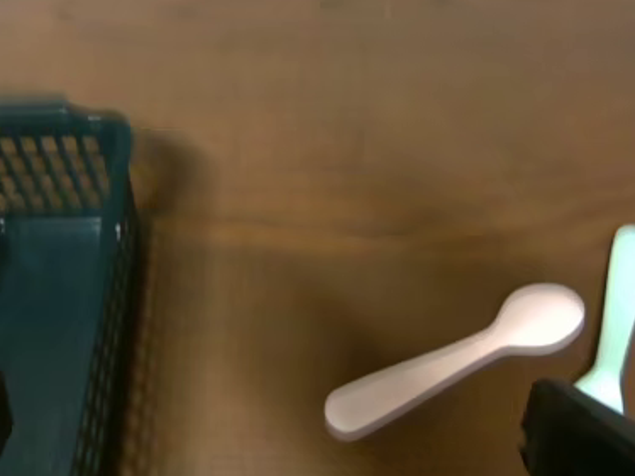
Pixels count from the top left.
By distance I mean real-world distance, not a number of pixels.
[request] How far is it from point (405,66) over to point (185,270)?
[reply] About 23.8 centimeters.
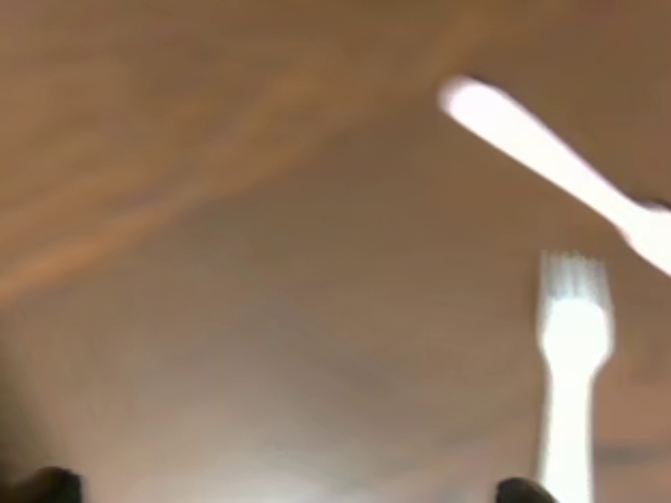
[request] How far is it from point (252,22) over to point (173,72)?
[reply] About 4.7 centimeters.
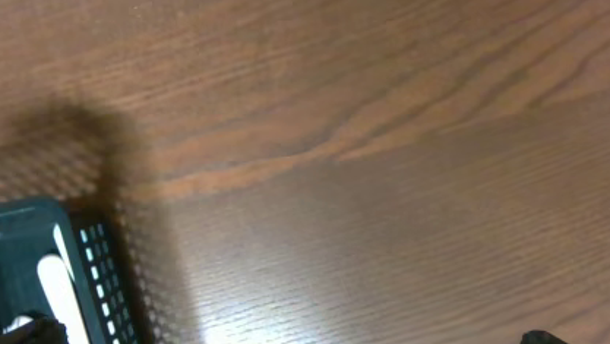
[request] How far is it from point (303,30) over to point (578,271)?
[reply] About 26.6 centimeters.
